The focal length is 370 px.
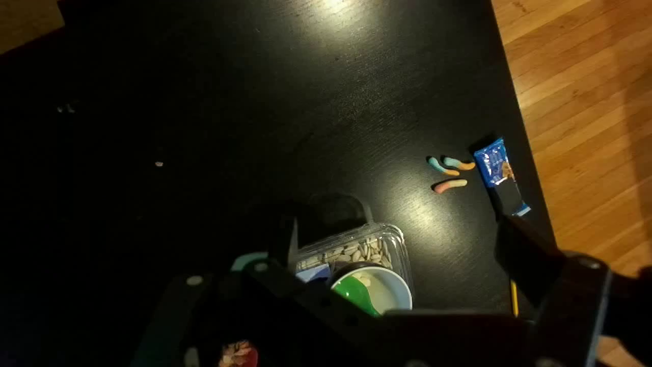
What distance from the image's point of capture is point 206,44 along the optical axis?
451 mm

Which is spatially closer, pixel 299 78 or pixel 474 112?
pixel 299 78

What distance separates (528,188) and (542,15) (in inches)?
41.77

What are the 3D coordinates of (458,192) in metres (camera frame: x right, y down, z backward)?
(0.202, 0.010, -0.579)

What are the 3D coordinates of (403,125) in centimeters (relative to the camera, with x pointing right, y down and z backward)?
(10.7, -8.6, -53.3)

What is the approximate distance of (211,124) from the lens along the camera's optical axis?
1.553ft

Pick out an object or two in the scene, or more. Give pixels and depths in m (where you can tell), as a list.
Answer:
- white bowl (389,285): 0.472 m
- green spoon (356,295)
- orange bowl (249,359)

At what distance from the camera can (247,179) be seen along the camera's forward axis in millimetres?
500

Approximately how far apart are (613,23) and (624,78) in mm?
219

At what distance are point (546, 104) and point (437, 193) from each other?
1138 millimetres

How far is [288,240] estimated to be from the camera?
5.31 inches

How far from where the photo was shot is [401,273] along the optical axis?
0.518 metres

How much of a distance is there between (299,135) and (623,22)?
1.576 meters

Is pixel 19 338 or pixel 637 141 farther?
pixel 637 141

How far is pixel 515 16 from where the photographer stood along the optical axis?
132.0 cm

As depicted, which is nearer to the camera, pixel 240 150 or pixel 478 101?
pixel 240 150

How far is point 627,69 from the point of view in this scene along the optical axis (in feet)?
4.836

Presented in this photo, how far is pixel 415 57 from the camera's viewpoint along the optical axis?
1.687ft
